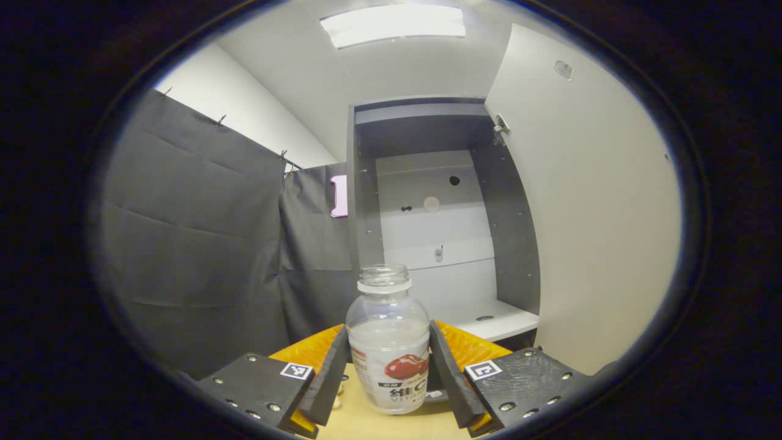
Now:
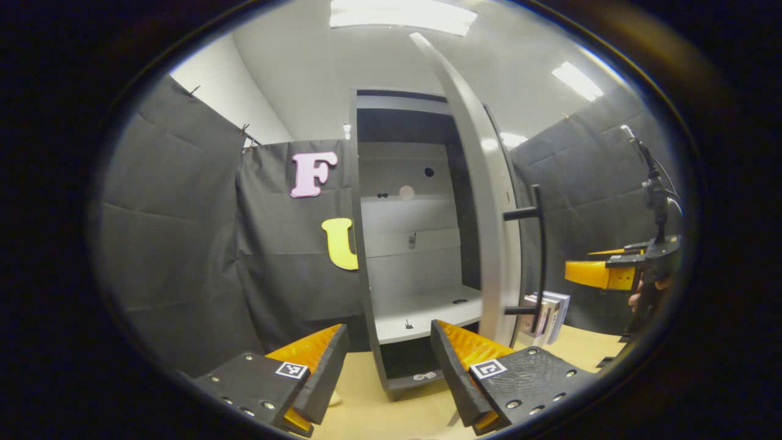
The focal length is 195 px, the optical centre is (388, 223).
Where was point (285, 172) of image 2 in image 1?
[325, 194]
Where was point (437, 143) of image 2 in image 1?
[459, 149]
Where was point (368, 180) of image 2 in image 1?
[389, 194]
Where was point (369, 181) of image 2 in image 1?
[391, 196]
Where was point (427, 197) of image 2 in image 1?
[454, 206]
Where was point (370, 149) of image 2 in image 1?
[389, 164]
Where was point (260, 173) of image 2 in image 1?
[301, 196]
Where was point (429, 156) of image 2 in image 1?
[453, 164]
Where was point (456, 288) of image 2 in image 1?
[489, 303]
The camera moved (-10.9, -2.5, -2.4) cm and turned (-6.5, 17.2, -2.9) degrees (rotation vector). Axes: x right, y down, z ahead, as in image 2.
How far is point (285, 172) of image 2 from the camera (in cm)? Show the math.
Same point in image 1: (325, 194)
Lens distortion: too large to triangulate
Estimated depth ~ 100.0 cm
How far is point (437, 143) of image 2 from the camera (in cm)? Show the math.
Same point in image 1: (459, 149)
Lens distortion: too large to triangulate
Estimated depth ~ 70.1 cm
